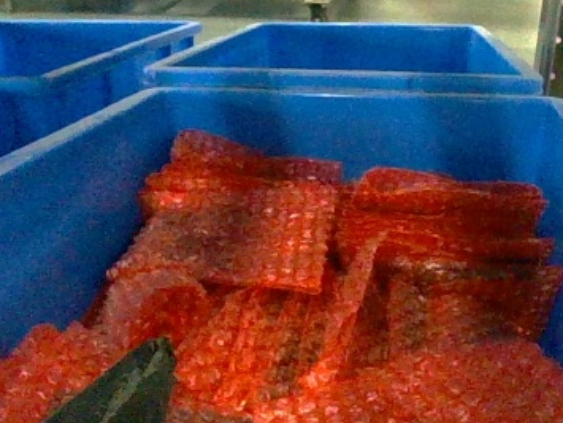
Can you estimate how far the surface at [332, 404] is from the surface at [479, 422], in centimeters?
approx 6.4 centimeters
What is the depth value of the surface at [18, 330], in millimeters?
About 364 millimeters from the camera.
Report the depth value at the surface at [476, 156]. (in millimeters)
514 millimeters, roughly.
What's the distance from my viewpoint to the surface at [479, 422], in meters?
Its depth is about 0.240 meters.
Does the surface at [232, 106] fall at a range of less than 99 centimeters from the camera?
Yes.
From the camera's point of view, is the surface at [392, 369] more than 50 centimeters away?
No.
